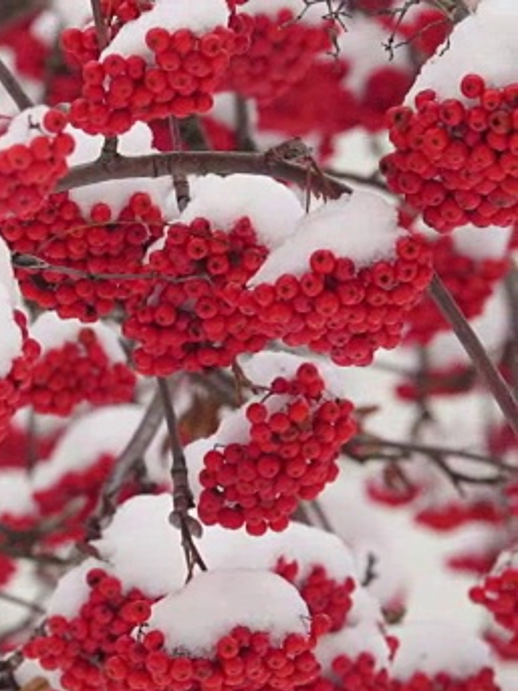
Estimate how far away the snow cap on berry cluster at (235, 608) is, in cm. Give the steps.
Edge pixels: (142, 630), (306, 604)
Real size ≈ 7.3 cm
Size in the image = √((306 - 142)² + (630 - 604)²) = 166 px
Focal length ≈ 5450 px
Depth = focal length × real size / size in the image = 5450 × 7.3 / 166 = 239.7 cm
